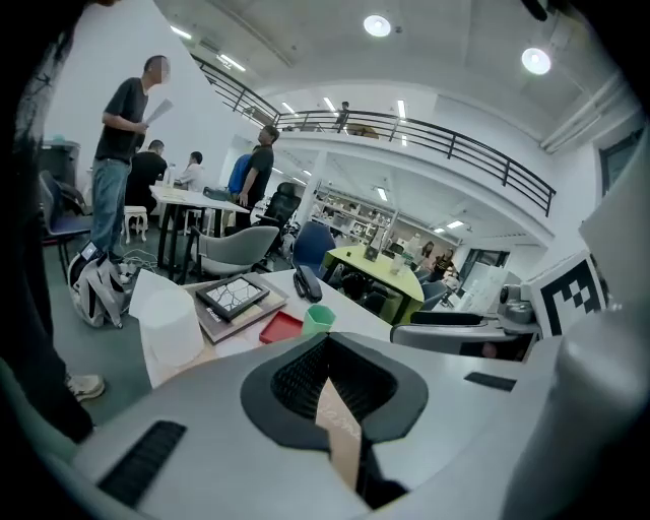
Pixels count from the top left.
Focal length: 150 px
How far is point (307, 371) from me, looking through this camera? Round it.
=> ~8 centimeters
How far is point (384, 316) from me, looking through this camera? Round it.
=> ~102 centimeters
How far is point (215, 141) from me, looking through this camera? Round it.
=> ~187 centimeters
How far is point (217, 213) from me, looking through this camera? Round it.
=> ~106 centimeters
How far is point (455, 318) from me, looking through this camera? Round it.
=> ~15 centimeters
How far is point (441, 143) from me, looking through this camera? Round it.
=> ~230 centimeters
